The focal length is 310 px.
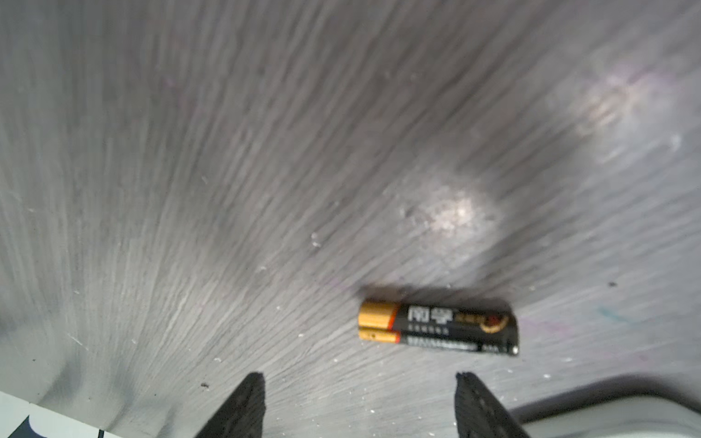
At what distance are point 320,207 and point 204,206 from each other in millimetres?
34

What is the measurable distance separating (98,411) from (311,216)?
479 mm

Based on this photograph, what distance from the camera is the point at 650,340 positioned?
0.253 ft

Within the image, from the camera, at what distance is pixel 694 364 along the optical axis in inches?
3.10

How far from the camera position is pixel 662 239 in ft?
0.19

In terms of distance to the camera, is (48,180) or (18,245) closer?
(48,180)

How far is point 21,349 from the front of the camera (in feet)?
0.85

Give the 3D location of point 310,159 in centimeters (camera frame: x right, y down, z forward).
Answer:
(-0.9, -1.2, 6.7)

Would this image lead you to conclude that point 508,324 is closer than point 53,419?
Yes

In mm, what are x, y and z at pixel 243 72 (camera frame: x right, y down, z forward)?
(-20, -26, 58)

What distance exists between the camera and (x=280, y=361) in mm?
147

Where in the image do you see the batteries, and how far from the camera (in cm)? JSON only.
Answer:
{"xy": [438, 327], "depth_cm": 8.7}

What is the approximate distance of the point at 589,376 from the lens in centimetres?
9.4

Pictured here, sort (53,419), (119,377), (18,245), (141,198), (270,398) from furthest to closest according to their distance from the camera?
1. (53,419)
2. (119,377)
3. (270,398)
4. (18,245)
5. (141,198)

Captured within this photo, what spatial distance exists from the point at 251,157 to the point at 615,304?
0.09 metres

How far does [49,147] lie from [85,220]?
2.8 centimetres

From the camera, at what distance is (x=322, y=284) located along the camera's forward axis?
0.10 m

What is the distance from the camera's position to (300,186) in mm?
73
